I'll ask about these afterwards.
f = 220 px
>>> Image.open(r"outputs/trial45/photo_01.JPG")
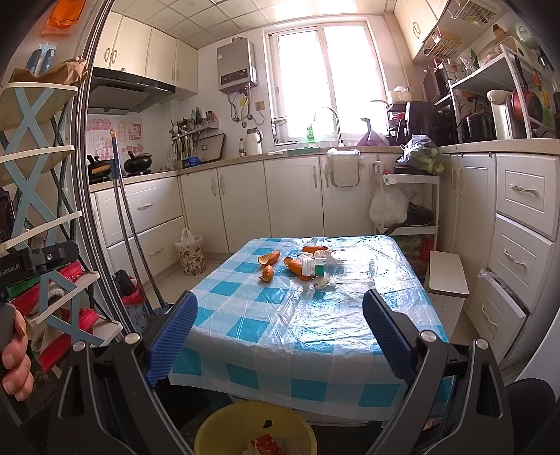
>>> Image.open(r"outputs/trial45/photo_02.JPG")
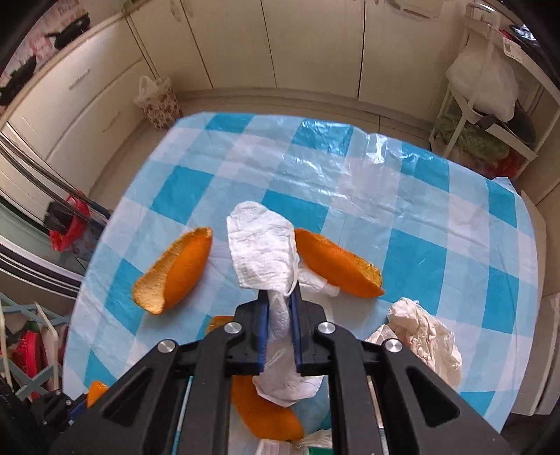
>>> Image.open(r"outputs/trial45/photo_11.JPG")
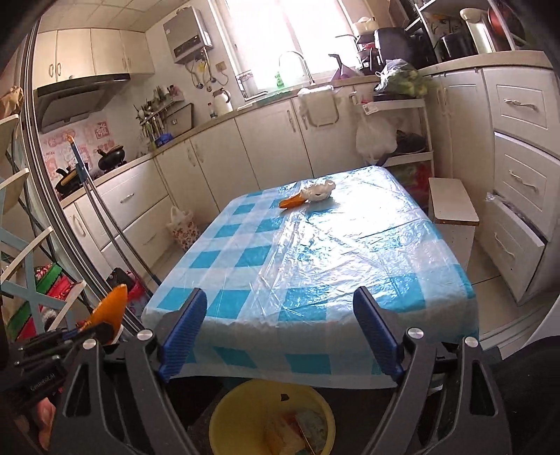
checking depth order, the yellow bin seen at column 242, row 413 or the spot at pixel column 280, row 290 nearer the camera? the spot at pixel column 280, row 290
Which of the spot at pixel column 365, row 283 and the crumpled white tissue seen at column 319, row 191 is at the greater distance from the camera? the crumpled white tissue seen at column 319, row 191
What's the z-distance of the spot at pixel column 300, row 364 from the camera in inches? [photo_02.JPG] 2.5 inches
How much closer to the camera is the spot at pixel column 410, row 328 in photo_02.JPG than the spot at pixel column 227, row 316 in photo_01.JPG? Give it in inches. 10.1 inches
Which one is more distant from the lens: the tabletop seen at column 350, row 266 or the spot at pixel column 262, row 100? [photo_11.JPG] the spot at pixel column 262, row 100
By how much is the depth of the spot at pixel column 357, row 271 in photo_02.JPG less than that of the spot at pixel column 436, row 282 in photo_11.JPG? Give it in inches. 2.7 inches
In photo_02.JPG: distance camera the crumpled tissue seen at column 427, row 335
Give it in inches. 3.6 inches
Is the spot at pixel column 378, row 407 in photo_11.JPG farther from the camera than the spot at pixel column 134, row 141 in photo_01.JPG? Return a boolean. false
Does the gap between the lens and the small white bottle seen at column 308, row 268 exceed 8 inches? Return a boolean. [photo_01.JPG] true
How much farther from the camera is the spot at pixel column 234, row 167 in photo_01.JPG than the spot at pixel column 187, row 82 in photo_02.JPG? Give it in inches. 21.0 inches
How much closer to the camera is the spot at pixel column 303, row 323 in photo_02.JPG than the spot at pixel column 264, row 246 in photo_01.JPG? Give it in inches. 24.5 inches
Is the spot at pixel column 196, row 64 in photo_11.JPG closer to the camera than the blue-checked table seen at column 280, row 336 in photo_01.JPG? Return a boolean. false
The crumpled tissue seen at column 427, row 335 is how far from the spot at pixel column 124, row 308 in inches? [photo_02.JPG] 9.2 inches
